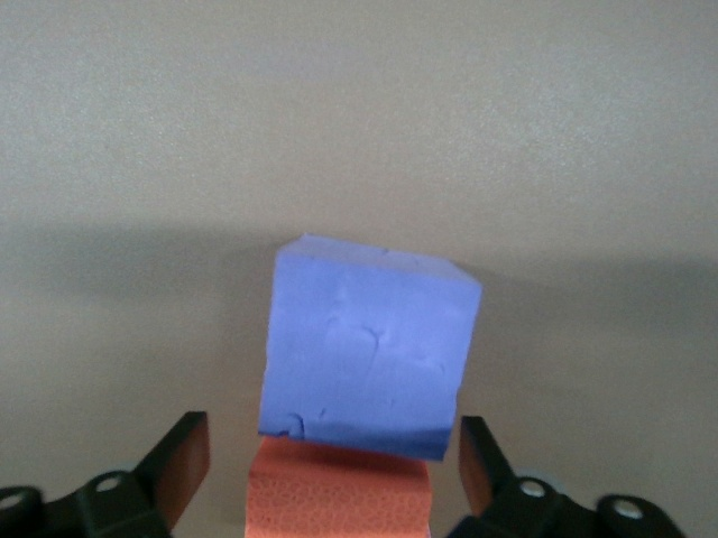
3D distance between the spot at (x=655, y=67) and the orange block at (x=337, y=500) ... 198 mm
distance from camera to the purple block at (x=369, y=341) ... 129 mm
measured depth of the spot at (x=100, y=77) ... 174 mm
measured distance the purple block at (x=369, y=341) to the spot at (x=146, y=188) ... 120 mm
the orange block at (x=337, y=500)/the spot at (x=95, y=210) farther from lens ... the spot at (x=95, y=210)
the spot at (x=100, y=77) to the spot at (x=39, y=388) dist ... 140 mm
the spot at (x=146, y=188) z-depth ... 181 mm
